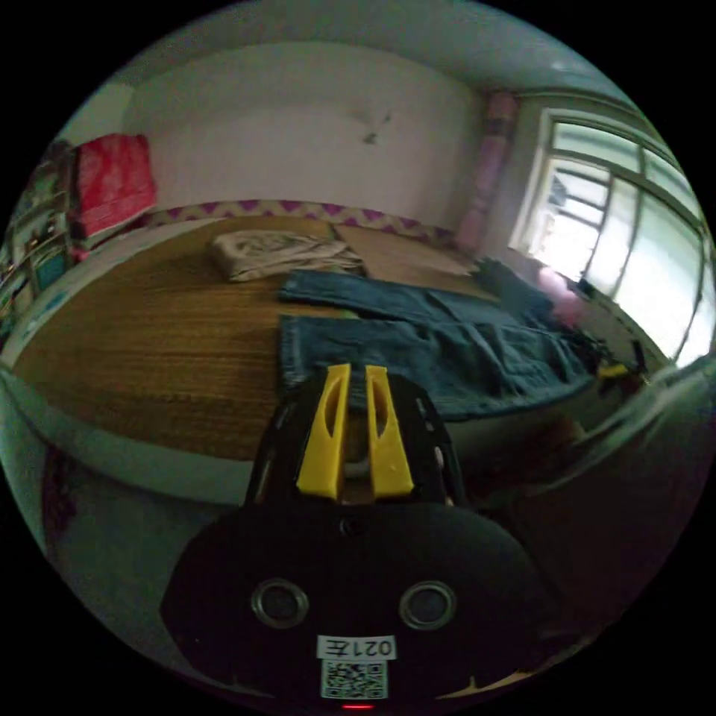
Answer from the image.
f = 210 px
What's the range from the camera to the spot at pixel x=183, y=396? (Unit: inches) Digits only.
8
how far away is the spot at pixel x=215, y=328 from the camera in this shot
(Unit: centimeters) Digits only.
31
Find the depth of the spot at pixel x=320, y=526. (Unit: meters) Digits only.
0.05
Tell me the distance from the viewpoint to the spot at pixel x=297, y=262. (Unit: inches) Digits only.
21
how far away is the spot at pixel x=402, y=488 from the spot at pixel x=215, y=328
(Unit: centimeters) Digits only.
38
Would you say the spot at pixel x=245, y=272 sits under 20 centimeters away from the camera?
no
